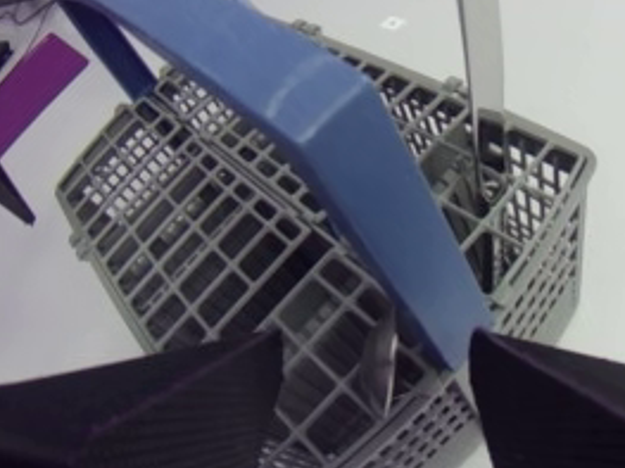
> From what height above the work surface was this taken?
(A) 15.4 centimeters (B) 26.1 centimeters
B
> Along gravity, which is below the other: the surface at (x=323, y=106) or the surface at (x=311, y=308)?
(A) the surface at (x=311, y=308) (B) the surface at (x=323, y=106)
A
